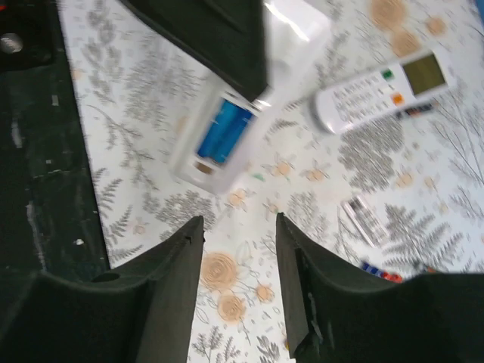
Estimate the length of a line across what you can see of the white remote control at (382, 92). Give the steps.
Physical size ~ 4.5 cm
Edge pixels: (374, 70), (390, 114)
Apparent size = sqrt((390 - 374)**2 + (114 - 70)**2) = 47 px
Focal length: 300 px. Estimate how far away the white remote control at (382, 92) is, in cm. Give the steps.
Distance from the camera = focal length * physical size / apparent size = 300 * 4.5 / 47 = 28.7 cm
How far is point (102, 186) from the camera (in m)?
0.306
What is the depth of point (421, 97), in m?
0.289
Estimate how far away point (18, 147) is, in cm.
30.4
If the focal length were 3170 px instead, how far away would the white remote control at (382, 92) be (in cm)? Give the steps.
Distance from the camera = focal length * physical size / apparent size = 3170 * 4.5 / 47 = 303.5 cm
